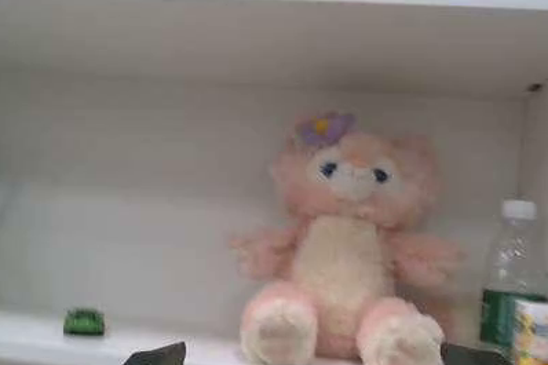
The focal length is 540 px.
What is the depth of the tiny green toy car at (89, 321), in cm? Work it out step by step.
Actual size ≈ 3.7 cm
Edges: (65, 321), (103, 321)
Apparent size = 103 - 65 = 38 px
Depth = focal length · actual size / apparent size = 540 · 3.7 / 38 = 52.6 cm
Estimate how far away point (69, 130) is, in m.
0.743
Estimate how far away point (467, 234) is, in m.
0.675
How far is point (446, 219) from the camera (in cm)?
68.0
